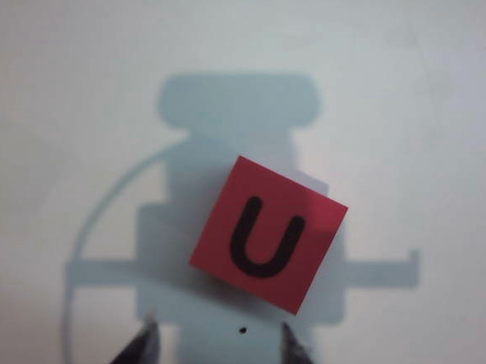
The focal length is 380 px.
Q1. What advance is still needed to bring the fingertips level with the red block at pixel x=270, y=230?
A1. 60 mm

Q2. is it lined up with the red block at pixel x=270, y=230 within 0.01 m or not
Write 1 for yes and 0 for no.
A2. 0

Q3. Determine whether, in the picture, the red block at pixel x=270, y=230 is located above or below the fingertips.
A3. above

